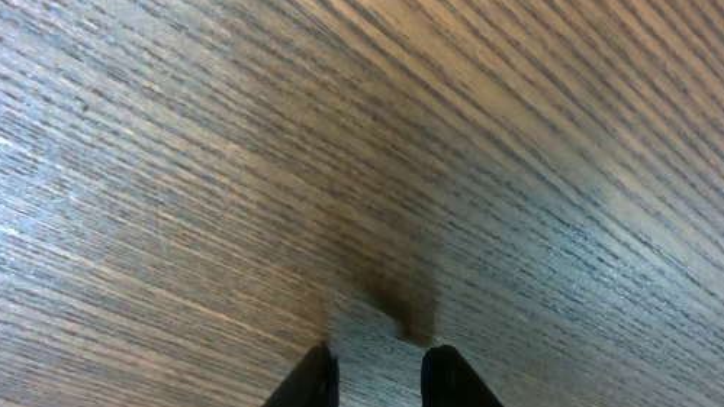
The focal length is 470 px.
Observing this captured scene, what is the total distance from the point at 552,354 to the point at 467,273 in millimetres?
33

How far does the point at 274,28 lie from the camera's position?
7.6 cm

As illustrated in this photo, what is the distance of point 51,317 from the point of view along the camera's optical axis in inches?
3.49

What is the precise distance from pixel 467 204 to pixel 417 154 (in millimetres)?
15

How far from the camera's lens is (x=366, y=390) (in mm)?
104

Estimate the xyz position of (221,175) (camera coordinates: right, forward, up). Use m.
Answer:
(-0.024, 0.083, 0.005)

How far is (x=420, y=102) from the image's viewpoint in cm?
8.3

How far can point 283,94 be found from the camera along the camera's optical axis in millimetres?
79

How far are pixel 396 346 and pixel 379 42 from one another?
0.06 metres

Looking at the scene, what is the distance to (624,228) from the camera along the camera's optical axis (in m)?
0.10

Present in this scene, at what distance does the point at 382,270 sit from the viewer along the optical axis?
94mm

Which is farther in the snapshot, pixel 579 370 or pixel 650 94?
pixel 579 370

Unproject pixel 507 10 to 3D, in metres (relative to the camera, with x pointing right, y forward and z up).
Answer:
(0.025, 0.079, 0.033)

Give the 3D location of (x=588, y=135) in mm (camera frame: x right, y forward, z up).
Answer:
(44, 89, 13)

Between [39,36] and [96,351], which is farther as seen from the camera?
[96,351]

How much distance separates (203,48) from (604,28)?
0.07 metres

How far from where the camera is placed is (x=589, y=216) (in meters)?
0.10

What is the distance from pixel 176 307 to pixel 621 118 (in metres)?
0.09

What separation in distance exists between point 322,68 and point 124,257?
49mm

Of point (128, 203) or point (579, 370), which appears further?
point (579, 370)

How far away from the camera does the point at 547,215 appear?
3.70 inches
